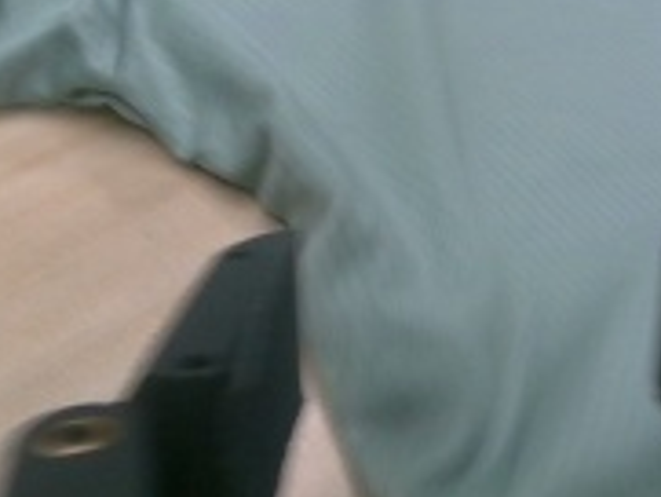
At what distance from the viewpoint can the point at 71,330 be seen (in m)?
0.156

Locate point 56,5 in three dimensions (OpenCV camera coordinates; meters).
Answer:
(-0.066, -0.059, 0.198)

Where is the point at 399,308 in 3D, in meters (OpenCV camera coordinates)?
(0.014, 0.012, 0.161)

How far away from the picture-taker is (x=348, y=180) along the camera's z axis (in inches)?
6.98

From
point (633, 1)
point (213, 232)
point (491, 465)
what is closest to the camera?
point (491, 465)

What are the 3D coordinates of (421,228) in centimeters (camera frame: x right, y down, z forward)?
(2.0, -0.4, 17.1)

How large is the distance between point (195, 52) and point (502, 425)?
111mm

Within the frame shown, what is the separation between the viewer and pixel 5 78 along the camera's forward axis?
0.605 ft

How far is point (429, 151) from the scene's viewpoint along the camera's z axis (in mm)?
184

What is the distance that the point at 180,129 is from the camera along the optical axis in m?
0.181

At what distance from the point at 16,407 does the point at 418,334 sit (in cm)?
7.5

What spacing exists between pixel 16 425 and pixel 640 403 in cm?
11.6

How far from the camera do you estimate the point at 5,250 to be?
0.541 feet

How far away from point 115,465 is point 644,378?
4.74 inches

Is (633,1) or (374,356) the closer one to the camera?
(374,356)

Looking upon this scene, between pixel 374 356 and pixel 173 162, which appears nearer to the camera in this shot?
pixel 374 356

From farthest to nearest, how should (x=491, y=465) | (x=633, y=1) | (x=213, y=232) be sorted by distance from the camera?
1. (x=633, y=1)
2. (x=213, y=232)
3. (x=491, y=465)

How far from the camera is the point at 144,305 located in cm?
16.0

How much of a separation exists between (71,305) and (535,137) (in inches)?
4.34

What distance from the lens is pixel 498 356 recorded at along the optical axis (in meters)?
0.156

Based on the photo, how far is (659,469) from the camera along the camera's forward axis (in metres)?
0.144

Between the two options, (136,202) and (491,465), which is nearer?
(491,465)

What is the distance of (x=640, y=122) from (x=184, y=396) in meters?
0.157
